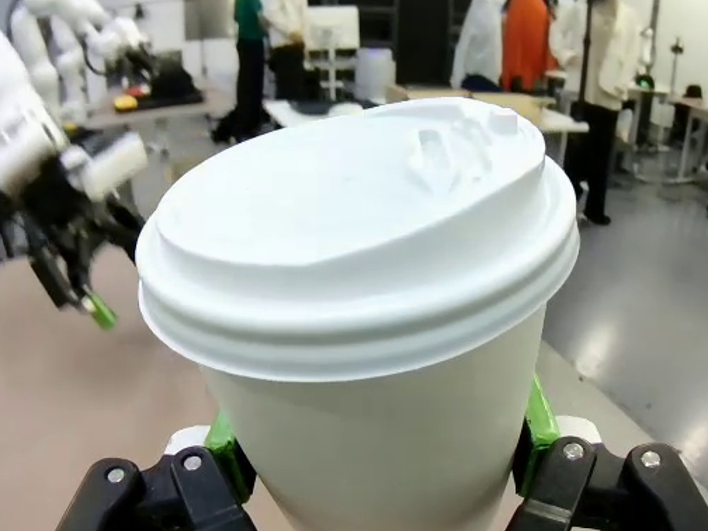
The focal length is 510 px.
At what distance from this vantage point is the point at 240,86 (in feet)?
14.042

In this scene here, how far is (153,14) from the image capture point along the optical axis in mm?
4863

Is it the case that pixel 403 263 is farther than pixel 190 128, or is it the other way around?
pixel 190 128

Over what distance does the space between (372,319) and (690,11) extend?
6.547 metres

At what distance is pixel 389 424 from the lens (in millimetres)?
78

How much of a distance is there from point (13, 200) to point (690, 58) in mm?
6346

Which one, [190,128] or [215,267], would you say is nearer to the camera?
[215,267]

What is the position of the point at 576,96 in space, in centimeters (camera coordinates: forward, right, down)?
(285.6, 138.1, -104.5)

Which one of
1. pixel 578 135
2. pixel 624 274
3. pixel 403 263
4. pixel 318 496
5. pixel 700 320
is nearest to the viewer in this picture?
pixel 403 263

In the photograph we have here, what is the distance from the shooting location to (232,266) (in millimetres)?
68

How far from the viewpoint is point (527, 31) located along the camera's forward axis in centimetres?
377.2

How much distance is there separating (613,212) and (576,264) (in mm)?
1023

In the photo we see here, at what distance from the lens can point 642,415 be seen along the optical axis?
1.647m

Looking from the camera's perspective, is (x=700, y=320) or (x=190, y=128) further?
(x=190, y=128)

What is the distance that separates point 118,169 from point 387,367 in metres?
0.423

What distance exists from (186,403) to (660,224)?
12.044 ft

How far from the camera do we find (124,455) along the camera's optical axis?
44.3 cm

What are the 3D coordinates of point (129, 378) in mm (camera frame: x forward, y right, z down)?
(542, -257, 131)

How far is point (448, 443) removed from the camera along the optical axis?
3.31 inches

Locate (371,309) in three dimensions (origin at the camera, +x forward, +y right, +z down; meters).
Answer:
(0.064, 0.002, 0.006)

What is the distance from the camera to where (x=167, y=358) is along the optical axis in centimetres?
57.7

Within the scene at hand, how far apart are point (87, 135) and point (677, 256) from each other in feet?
11.137

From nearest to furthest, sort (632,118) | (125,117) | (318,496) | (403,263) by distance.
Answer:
(403,263)
(318,496)
(125,117)
(632,118)
